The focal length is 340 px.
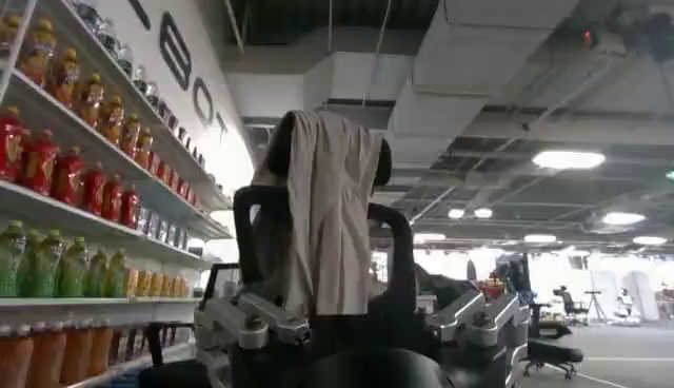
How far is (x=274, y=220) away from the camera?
61.9cm

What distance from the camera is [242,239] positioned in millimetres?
557

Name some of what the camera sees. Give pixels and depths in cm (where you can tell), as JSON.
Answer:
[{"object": "beige cloth", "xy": [332, 211]}, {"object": "chair", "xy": [400, 253], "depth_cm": 73.7}]
